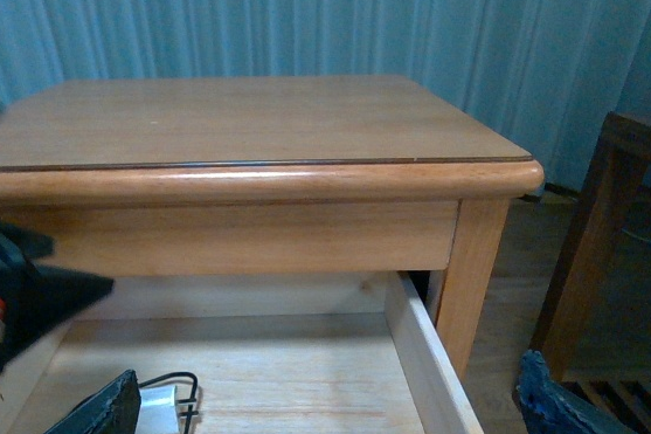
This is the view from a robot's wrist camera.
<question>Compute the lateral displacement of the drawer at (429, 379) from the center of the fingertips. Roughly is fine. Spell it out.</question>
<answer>Right one hundred three millimetres</answer>
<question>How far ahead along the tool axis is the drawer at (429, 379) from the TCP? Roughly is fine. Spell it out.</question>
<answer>One hundred ninety-four millimetres</answer>
